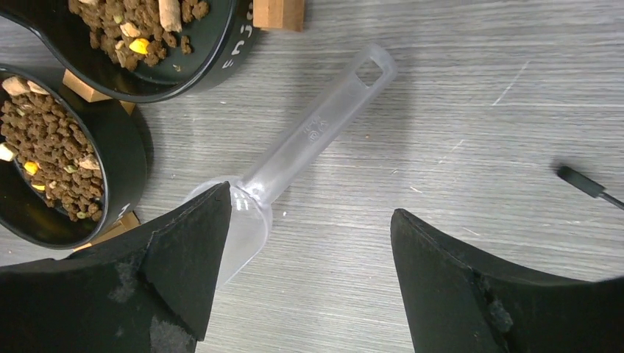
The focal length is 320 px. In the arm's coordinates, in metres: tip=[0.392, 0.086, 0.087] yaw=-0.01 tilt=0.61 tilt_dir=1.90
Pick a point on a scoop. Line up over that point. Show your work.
Scoop: pixel (316, 132)
Spot straight below the gripper: (334, 170)
Offset right in the image ≈ -0.009 m
Offset up in the image ≈ 0.027 m
Image right, in the arm's axes = (cos(yaw), sin(yaw)) = (cos(-0.01), sin(-0.01)) = (1.000, -0.010)
Image up, in the arm's axes = (-sin(yaw), cos(yaw)) = (0.010, 1.000)
Move = offset right × image right + offset up × image up = -0.009 × (1.000, -0.010) + 0.027 × (0.010, 1.000) = (-0.009, 0.027) m
New position = tip + move = (0.392, 0.086) + (-0.009, 0.027) = (0.383, 0.113) m
Distance to move = √((-0.009)² + 0.027²) = 0.028 m
Already lined up (within 0.02 m)? 0.028 ≥ 0.02, so no
